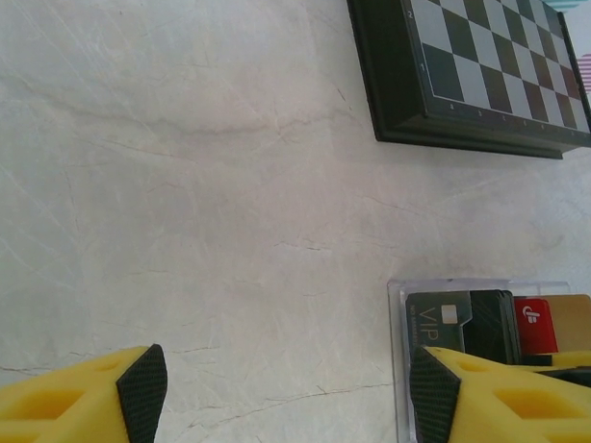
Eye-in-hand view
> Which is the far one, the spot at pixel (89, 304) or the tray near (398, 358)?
the tray near (398, 358)
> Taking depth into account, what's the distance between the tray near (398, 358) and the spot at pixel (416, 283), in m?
0.055 meters
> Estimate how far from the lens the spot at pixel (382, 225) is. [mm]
263 millimeters
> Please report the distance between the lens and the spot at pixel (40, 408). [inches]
2.6 inches
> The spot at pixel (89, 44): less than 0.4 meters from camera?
yep
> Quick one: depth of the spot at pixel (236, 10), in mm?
226 millimeters
